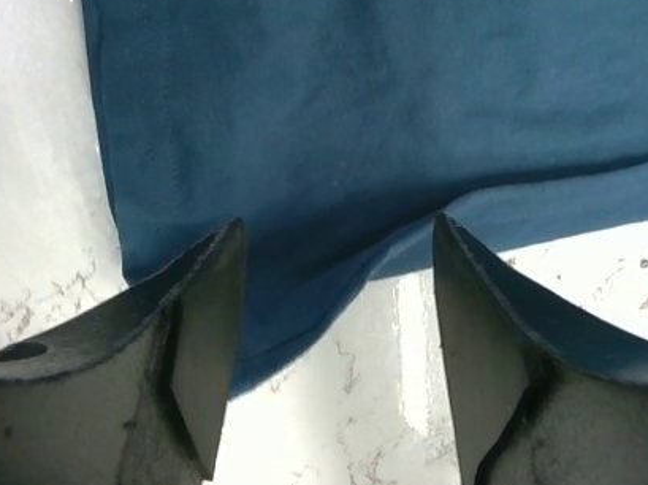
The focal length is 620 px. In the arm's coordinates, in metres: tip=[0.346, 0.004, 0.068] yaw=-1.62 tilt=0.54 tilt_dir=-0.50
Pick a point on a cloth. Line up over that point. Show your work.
Cloth: at (533, 7)
Spot straight below the gripper: (293, 147)
Error right in the image ≈ 0.080 m
Error up in the image ≈ 0.042 m
Image right, in the arm's axes = (cos(yaw), sin(yaw)) = (cos(-1.62), sin(-1.62)) = (-0.049, -0.999)
Image up, in the arm's axes = (-sin(yaw), cos(yaw)) = (0.999, -0.049)
Move = error right × image right + error up × image up = 0.080 × (-0.049, -0.999) + 0.042 × (0.999, -0.049) = (0.038, -0.082) m
New position = tip + move = (0.346, 0.004) + (0.038, -0.082) = (0.384, -0.078) m
Length of the move = √(0.038² + (-0.082)²) = 0.090 m
Lined up before the move (within 0.02 m)? 0.090 ≥ 0.02, so no
